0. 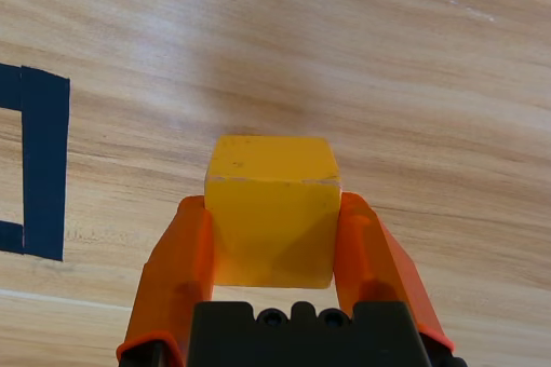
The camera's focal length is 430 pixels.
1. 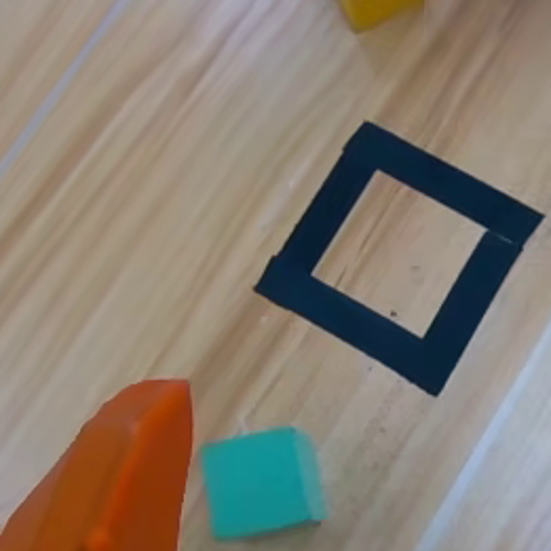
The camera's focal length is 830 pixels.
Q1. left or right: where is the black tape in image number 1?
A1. Right

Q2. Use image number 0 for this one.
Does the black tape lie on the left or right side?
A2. Left

